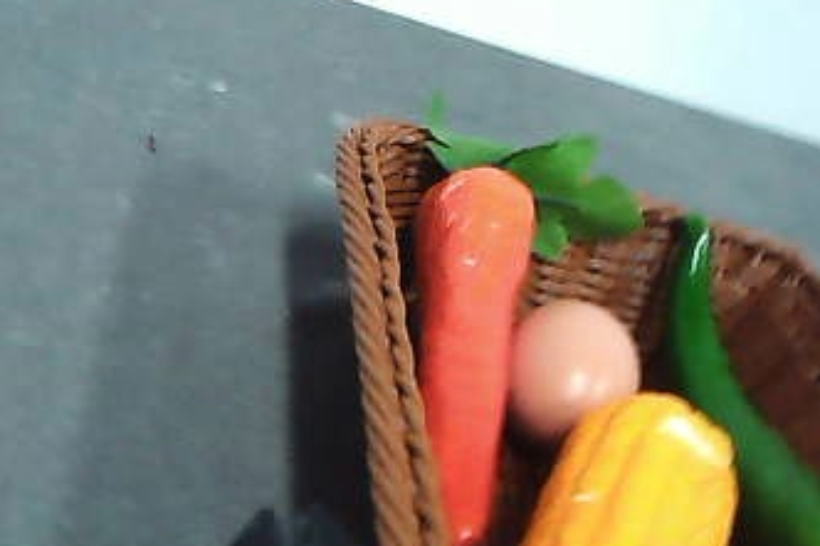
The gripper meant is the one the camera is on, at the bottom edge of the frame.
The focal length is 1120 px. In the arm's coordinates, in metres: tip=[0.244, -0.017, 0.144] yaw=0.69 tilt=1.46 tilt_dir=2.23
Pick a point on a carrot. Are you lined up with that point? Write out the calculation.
Carrot: pixel (470, 344)
Spot straight below the gripper: below the picture
Gap right in the picture ≈ 0.080 m
Gap up in the picture ≈ 0.192 m
Picture right, in the arm's axes = (cos(yaw), sin(yaw)) = (cos(0.69), sin(0.69)) = (0.771, 0.637)
Picture up, in the arm's axes = (-sin(yaw), cos(yaw)) = (-0.637, 0.771)
Move = gap right × picture right + gap up × picture up = 0.080 × (0.771, 0.637) + 0.192 × (-0.637, 0.771) = (-0.061, 0.199) m
Target = tip + move = (0.244, -0.017) + (-0.061, 0.199) = (0.183, 0.182) m
Distance to move = √((-0.061)² + 0.199²) = 0.208 m
Lined up (within 0.02 m)? 0.208 ≥ 0.02, so no
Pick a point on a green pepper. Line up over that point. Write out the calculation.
Green pepper: pixel (769, 475)
Spot straight below the gripper: below the picture
Gap right in the picture ≈ 0.180 m
Gap up in the picture ≈ 0.182 m
Picture right, in the arm's axes = (cos(yaw), sin(yaw)) = (cos(0.69), sin(0.69)) = (0.771, 0.637)
Picture up, in the arm's axes = (-sin(yaw), cos(yaw)) = (-0.637, 0.771)
Move = gap right × picture right + gap up × picture up = 0.180 × (0.771, 0.637) + 0.182 × (-0.637, 0.771) = (0.023, 0.255) m
Target = tip + move = (0.244, -0.017) + (0.023, 0.255) = (0.267, 0.238) m
Distance to move = √(0.023² + 0.255²) = 0.256 m
Lined up to begin with (within 0.02 m)? 0.256 ≥ 0.02, so no
